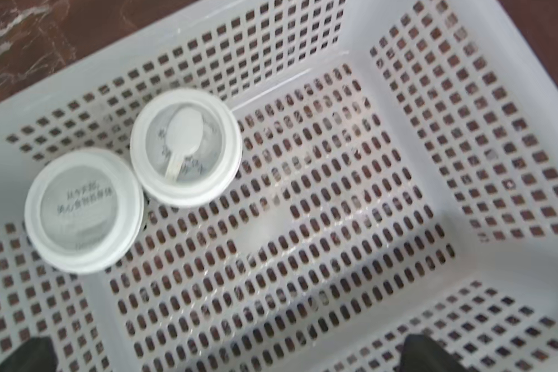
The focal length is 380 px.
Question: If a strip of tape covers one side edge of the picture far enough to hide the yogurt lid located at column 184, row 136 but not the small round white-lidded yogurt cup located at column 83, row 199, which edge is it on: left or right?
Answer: right

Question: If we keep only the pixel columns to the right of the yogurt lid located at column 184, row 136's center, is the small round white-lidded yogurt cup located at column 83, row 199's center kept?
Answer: no

